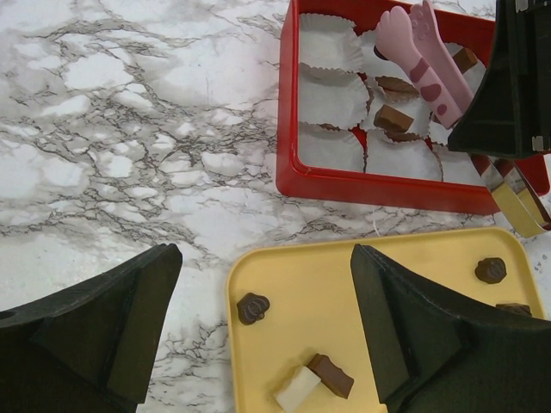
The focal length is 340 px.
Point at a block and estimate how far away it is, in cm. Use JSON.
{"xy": [331, 375], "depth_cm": 26.3}
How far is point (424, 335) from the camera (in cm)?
8.0
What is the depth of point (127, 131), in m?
0.305
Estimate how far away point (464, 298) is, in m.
0.086
